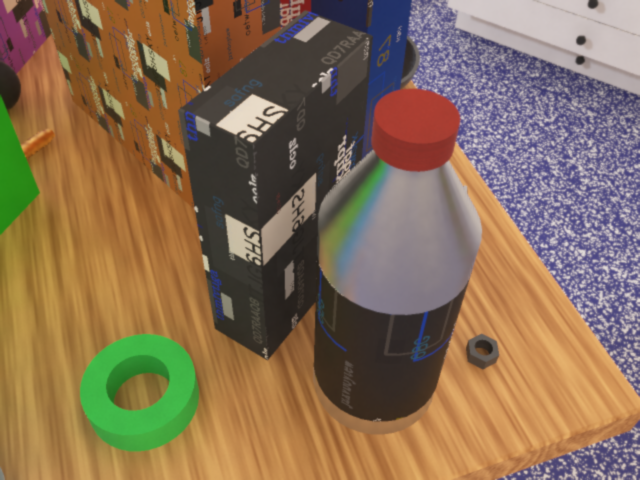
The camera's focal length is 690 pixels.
Q: need distance the point at x=226, y=212 to the plug located at x=37, y=142
A: 24.5cm
Q: need distance the box located at x=273, y=171 to the nut located at x=483, y=344
A: 17.5cm
Q: need distance the point at x=627, y=83 to the point at x=227, y=23
A: 198.8cm
Q: need distance the point at x=37, y=130 to the point at x=416, y=30
A: 193.0cm
Q: need distance the point at x=235, y=318 to the point at x=601, y=470
A: 116.2cm
